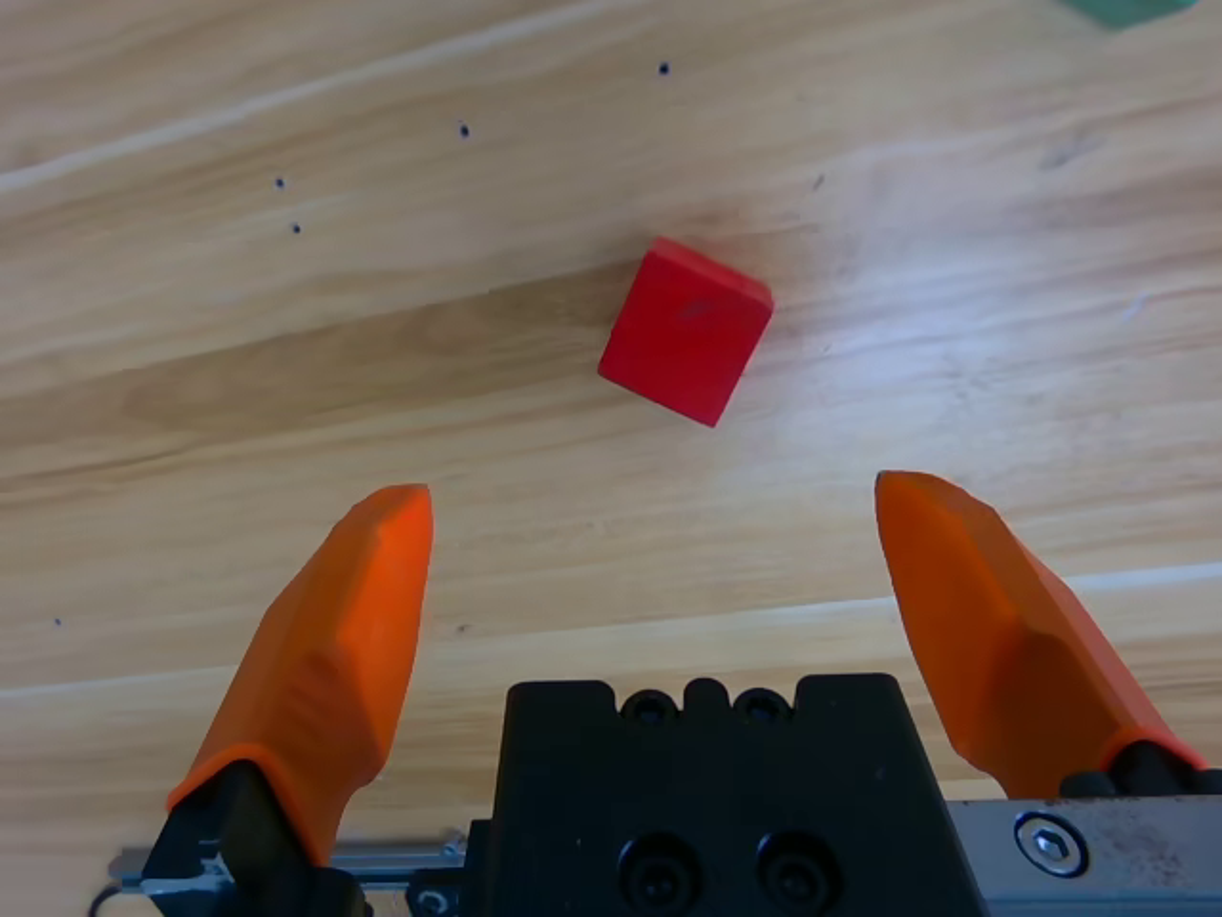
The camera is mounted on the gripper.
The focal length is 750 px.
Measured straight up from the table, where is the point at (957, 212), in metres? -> 0.000
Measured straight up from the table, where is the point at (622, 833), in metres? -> 0.209
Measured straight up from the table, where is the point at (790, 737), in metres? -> 0.197
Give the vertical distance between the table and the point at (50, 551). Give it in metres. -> 0.000
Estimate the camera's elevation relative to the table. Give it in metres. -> 0.256
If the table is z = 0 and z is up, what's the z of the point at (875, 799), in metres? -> 0.203
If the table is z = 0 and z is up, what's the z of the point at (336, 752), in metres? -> 0.187
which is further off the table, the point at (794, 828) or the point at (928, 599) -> point at (794, 828)
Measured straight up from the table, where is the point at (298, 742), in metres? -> 0.193
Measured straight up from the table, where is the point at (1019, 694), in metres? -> 0.168
